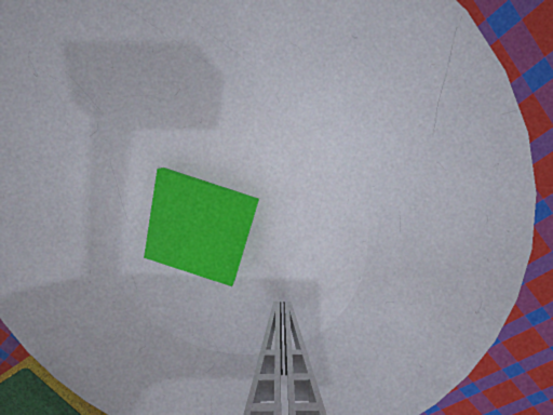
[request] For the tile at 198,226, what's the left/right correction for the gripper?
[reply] Left by 4.0 cm.
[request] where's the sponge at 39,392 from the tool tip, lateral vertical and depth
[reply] Left by 12.7 cm, down by 4.0 cm, back by 2.0 cm.
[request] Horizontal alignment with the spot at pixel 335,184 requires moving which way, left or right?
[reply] Right.
